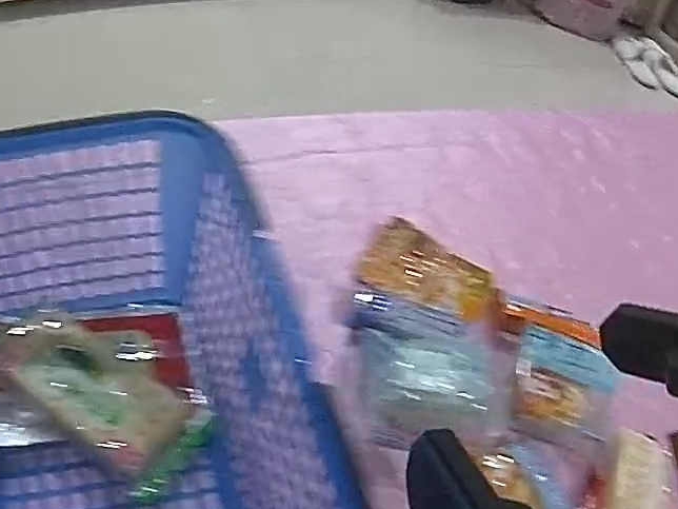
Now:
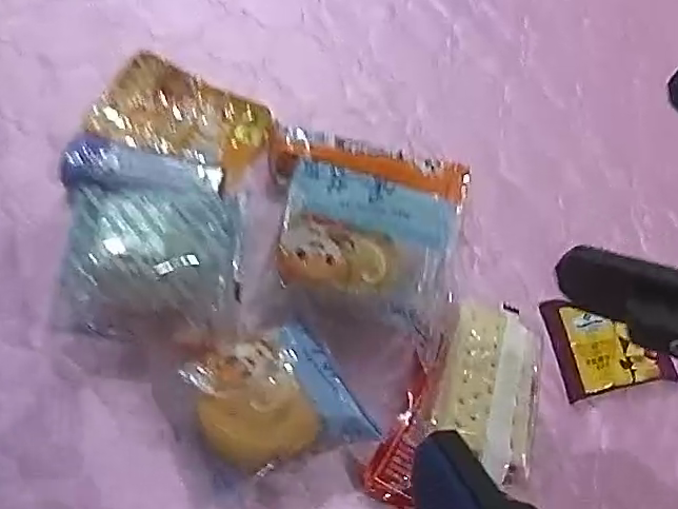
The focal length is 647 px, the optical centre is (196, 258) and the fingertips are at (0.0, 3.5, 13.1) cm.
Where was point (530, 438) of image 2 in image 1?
out of view
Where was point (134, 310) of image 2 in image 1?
[416, 430]
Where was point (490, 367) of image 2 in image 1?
[640, 480]
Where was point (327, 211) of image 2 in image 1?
[547, 364]
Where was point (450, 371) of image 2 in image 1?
[615, 482]
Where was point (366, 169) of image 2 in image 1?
[567, 332]
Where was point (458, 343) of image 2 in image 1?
[621, 462]
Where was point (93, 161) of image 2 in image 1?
[378, 311]
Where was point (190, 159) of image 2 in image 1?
[437, 311]
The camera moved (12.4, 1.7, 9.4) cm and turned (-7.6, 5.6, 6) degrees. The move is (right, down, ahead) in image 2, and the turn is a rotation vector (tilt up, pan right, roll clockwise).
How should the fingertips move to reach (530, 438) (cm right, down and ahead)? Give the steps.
In image 1: out of view, so can't triangulate
Estimated depth ≈ 23.5 cm
Right of the camera ≈ 13.8 cm
Down from the camera ≈ 7.5 cm
From the fingertips = (right, down, depth) − fingertips = (13.8, 7.5, 23.5) − (0.0, 3.5, 13.1) = (13.8, 4.0, 10.4) cm
Between the fingers? no
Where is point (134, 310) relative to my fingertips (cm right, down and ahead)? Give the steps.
In image 1: (416, 430)
Lens distortion: too large to triangulate
Estimated depth ≈ 26.5 cm
Right of the camera = (x − centre x) × depth ÷ focal length = (134 − 196) × 26.5 ÷ 647 = -2.5 cm
Down from the camera = (y − centre y) × depth ÷ focal length = (310 − 258) × 26.5 ÷ 647 = 2.1 cm
From the fingertips = (right, down, depth) − fingertips = (-2.5, 2.1, 26.5) − (0.0, 3.5, 13.1) = (-2.5, -1.4, 13.4) cm
Between the fingers? no
